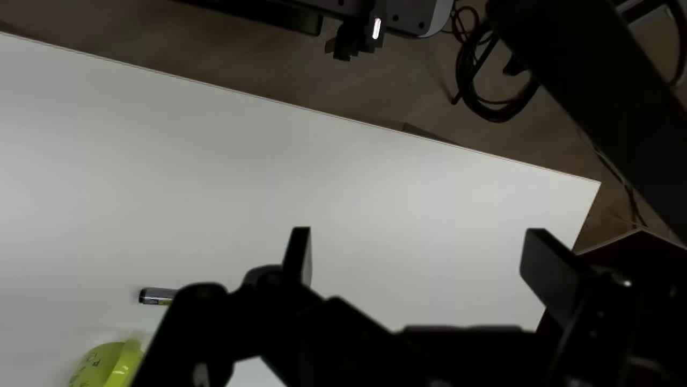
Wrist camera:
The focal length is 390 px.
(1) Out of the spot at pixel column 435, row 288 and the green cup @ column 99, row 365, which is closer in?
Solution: The green cup @ column 99, row 365.
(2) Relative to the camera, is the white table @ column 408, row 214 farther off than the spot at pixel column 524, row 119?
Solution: No.
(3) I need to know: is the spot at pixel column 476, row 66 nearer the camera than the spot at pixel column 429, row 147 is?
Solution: No.
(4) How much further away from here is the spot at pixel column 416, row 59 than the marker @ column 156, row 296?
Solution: About 774 mm.
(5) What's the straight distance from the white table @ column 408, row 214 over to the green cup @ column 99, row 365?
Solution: About 424 mm.
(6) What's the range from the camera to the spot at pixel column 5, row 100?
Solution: About 403 mm.
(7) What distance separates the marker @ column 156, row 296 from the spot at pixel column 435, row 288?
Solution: About 382 mm.
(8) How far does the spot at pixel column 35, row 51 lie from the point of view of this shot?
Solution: About 396 mm.
